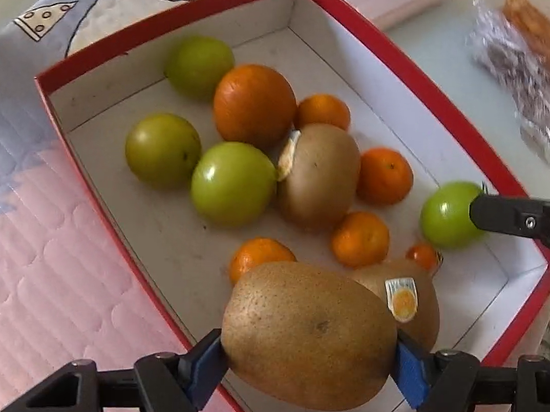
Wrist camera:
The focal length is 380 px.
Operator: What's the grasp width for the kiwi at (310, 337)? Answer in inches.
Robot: about 2.3 inches
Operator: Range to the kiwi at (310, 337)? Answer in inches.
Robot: about 4.5 inches
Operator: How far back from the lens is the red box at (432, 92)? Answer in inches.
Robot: about 9.4 inches
